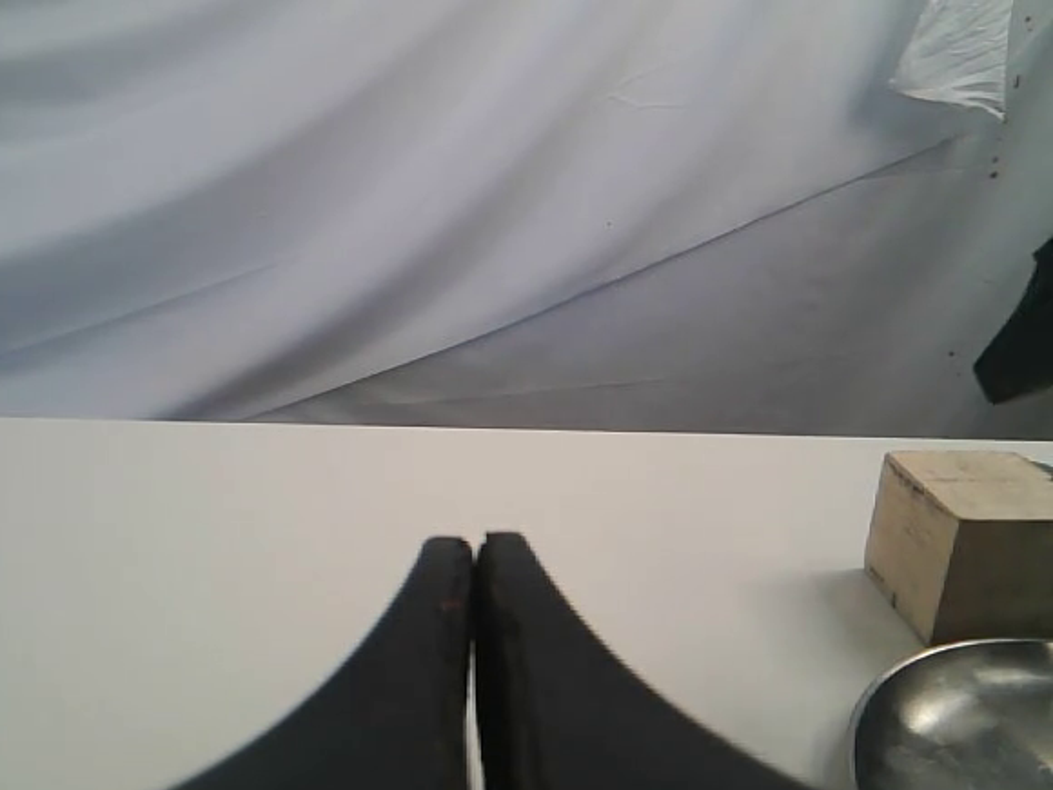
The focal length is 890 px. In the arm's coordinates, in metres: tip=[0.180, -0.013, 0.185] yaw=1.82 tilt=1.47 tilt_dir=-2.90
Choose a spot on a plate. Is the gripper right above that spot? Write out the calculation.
Plate: pixel (964, 765)
Spot straight below the gripper: below the picture
Error right in the picture: about 0.210 m
Error up in the picture: about 0.173 m
Picture right, in the arm's axes = (cos(yaw), sin(yaw)) = (cos(1.82), sin(1.82)) = (-0.247, 0.969)
Picture up, in the arm's axes = (-sin(yaw), cos(yaw)) = (-0.969, -0.247)
Move = error right * picture right + error up * picture up = 0.210 * (-0.247, 0.969) + 0.173 * (-0.969, -0.247) = (-0.220, 0.161) m
Target = tip + move = (0.180, -0.013) + (-0.220, 0.161) = (-0.040, 0.148) m
Distance to move = sqrt((-0.220)^2 + 0.161^2) = 0.273 m
Lined up (within 0.02 m)? 0.273 >= 0.02, so no
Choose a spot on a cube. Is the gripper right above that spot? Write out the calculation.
Cube: pixel (964, 547)
Spot straight below the gripper: below the picture
Error right in the picture: about 0.234 m
Error up in the picture: about 0.252 m
Picture right, in the arm's axes = (cos(yaw), sin(yaw)) = (cos(1.82), sin(1.82)) = (-0.247, 0.969)
Picture up, in the arm's axes = (-sin(yaw), cos(yaw)) = (-0.969, -0.247)
Move = error right * picture right + error up * picture up = 0.234 * (-0.247, 0.969) + 0.252 * (-0.969, -0.247) = (-0.302, 0.165) m
Target = tip + move = (0.180, -0.013) + (-0.302, 0.165) = (-0.122, 0.152) m
Distance to move = sqrt((-0.302)^2 + 0.165^2) = 0.344 m
Lined up (within 0.02 m)? 0.344 >= 0.02, so no
